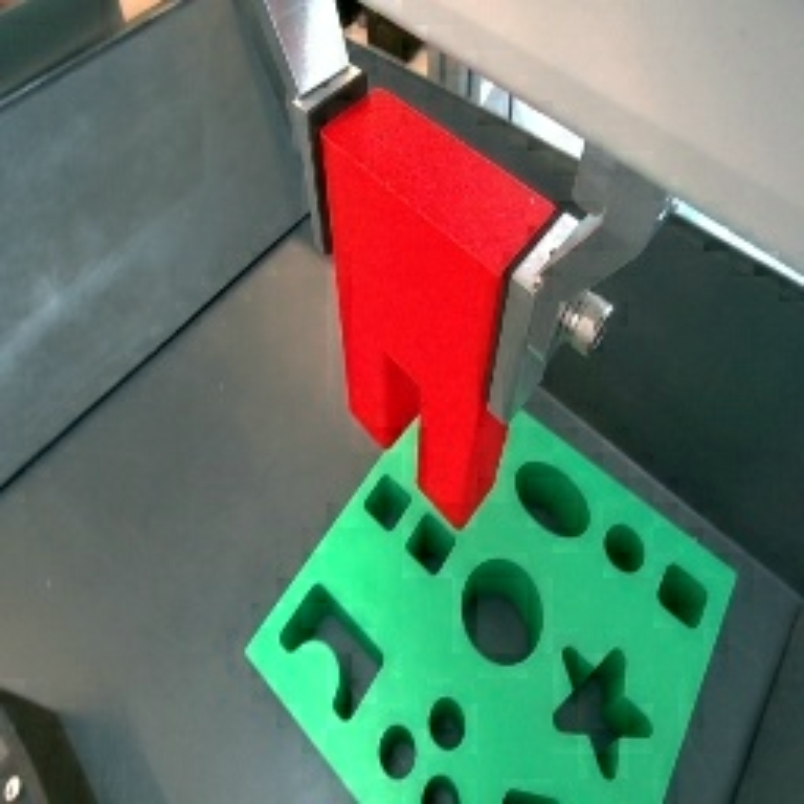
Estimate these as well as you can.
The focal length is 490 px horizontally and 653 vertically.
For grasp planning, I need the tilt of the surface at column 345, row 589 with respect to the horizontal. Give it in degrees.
0
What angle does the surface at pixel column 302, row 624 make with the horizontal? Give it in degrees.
88
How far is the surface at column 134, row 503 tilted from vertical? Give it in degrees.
90
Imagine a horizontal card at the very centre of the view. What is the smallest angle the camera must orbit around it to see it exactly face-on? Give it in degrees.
36
